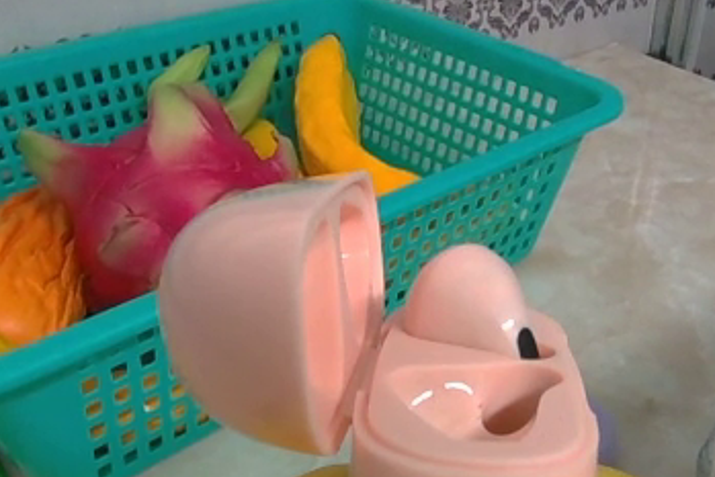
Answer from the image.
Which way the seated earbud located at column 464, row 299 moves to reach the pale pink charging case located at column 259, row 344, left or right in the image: left.
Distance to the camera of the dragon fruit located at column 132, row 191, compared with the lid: farther.
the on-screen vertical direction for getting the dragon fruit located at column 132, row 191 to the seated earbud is down
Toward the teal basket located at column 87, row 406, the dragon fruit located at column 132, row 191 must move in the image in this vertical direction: down.
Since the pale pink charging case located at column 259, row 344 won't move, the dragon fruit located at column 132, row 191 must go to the right in the image to meet it.
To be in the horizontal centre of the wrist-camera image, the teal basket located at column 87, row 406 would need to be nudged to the right.
